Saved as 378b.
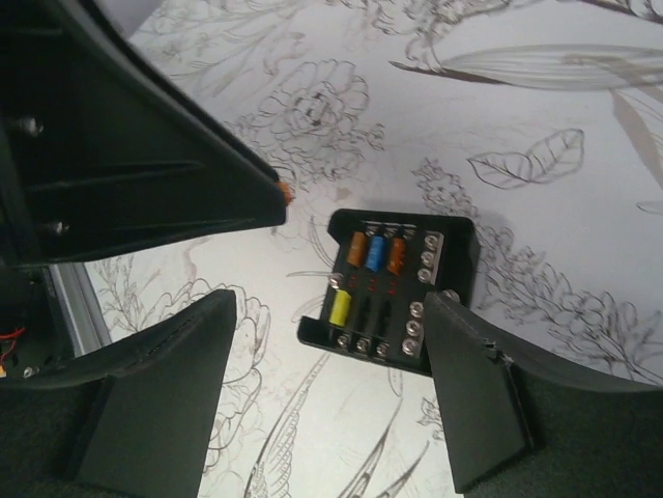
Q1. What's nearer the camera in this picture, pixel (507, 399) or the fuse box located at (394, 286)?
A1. pixel (507, 399)

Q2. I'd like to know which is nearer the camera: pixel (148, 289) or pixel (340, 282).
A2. pixel (340, 282)

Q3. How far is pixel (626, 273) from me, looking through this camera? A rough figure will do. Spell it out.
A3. twenty centimetres

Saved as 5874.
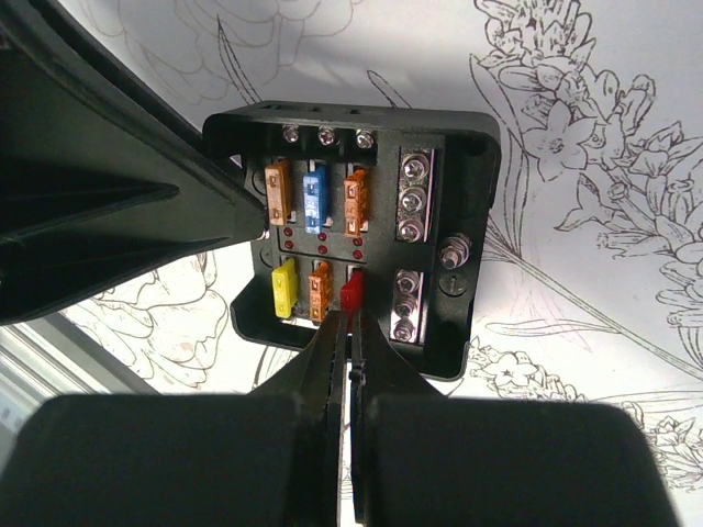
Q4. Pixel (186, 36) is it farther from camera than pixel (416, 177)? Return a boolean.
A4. true

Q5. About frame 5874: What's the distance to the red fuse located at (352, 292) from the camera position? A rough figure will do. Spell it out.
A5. fourteen centimetres

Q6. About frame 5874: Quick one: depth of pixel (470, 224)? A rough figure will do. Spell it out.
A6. thirteen centimetres

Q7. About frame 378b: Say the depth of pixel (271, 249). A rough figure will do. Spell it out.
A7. thirty-one centimetres

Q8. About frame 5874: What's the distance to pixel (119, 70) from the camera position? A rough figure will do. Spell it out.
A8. twelve centimetres

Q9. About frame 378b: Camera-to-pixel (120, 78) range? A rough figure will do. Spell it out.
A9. eleven centimetres

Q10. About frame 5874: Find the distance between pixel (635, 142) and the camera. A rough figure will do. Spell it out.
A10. thirteen centimetres

